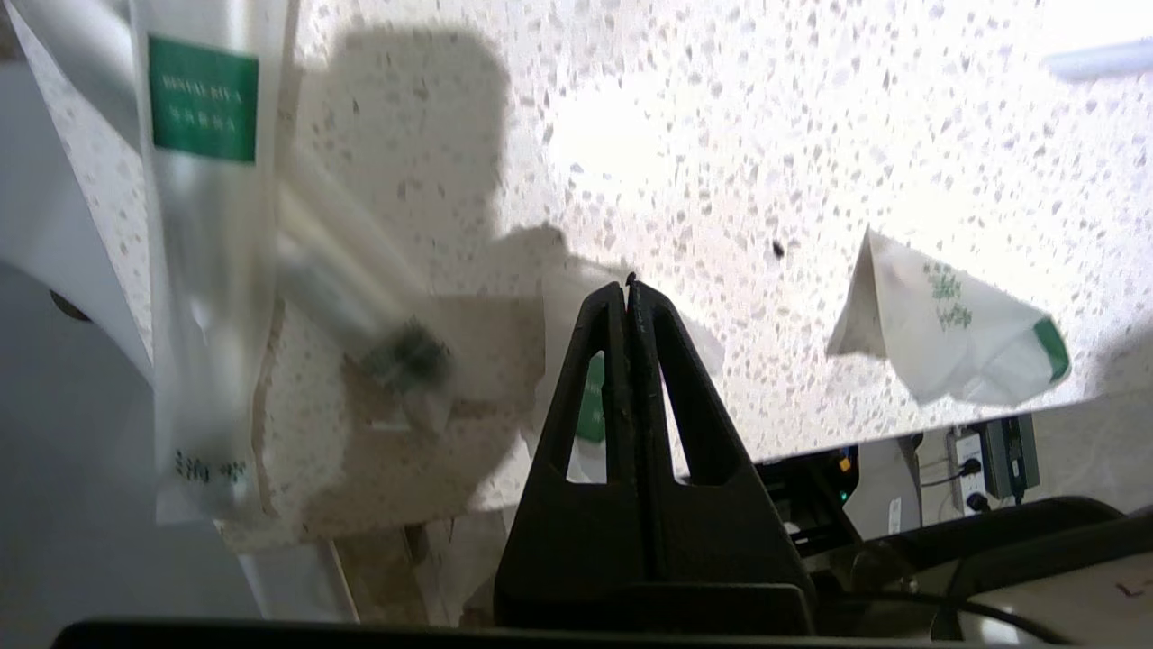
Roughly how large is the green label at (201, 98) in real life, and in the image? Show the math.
Actual size: about 2.8 cm
Opposite edges: (199, 155), (204, 46)
Apparent size = sqrt((204 - 199)^2 + (155 - 46)^2) = 109 px
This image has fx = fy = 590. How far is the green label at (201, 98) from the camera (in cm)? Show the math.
Distance = focal length * actual size / apparent size = 590 * 2.8 / 109 = 15.2 cm
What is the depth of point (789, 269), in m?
0.214
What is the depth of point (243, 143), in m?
0.161
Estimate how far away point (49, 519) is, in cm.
91.4
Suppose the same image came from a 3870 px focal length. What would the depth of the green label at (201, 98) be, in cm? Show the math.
Distance = focal length * actual size / apparent size = 3870 * 2.8 / 109 = 99.4 cm
